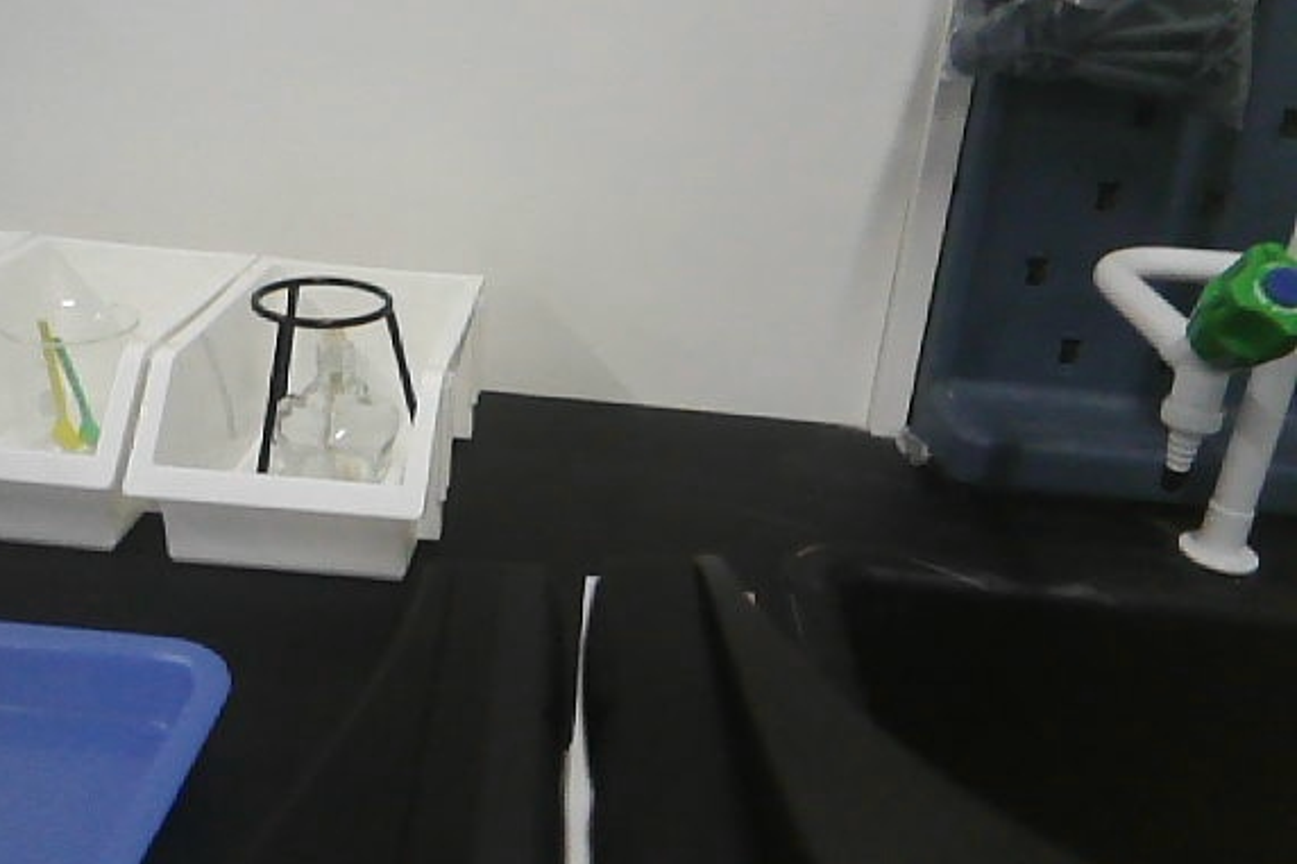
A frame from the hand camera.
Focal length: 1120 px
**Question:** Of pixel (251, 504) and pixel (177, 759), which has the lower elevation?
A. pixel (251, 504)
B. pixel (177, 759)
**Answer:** B. pixel (177, 759)

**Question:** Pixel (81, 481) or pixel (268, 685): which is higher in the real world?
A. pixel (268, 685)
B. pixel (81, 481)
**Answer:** B. pixel (81, 481)

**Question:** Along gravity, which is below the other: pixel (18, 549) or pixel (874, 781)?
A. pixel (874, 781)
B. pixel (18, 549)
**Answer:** B. pixel (18, 549)

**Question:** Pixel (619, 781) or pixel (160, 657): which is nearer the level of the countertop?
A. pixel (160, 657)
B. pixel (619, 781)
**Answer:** A. pixel (160, 657)

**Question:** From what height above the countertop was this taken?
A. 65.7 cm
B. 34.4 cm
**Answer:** B. 34.4 cm

